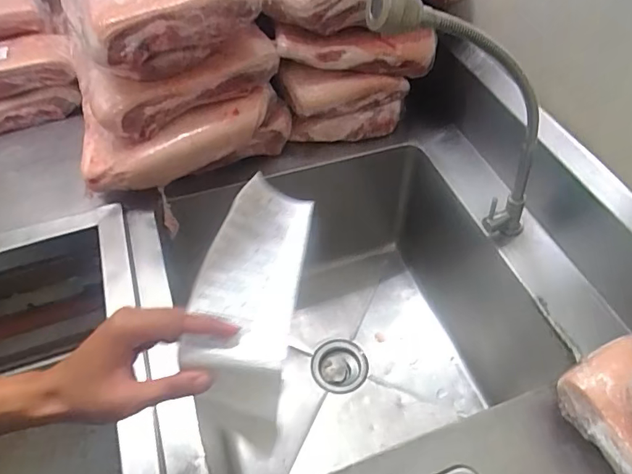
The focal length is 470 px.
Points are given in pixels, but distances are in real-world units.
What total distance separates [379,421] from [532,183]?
52.8 cm

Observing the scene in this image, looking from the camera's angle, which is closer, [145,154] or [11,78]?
[145,154]

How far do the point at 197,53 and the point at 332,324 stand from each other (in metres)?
0.618

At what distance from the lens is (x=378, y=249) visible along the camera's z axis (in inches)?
46.14

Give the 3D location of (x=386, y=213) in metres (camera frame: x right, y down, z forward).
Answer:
(0.168, -0.055, 1.109)

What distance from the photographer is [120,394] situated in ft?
1.192

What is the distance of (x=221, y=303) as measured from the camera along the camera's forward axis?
16.18 inches

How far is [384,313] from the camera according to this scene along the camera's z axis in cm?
108.3

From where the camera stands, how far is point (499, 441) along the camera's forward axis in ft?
1.842

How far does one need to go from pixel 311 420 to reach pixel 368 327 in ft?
0.801

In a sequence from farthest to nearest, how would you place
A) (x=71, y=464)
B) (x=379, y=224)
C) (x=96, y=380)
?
(x=71, y=464)
(x=379, y=224)
(x=96, y=380)

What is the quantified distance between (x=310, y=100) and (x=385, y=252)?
456mm

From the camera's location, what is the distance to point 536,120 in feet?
2.052

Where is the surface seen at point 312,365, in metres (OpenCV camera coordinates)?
(-0.006, 0.274, 1.006)

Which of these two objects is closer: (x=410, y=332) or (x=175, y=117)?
(x=175, y=117)

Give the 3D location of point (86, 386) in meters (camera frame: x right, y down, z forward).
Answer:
(-0.171, 0.111, 0.363)

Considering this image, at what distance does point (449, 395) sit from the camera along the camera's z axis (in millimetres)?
940

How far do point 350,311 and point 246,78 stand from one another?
0.554 metres

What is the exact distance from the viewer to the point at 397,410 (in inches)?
36.58

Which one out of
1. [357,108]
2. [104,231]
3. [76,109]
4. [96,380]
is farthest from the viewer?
[76,109]

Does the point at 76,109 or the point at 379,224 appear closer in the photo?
the point at 76,109

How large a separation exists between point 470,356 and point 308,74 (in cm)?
81.4

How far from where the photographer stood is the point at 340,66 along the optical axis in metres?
0.835
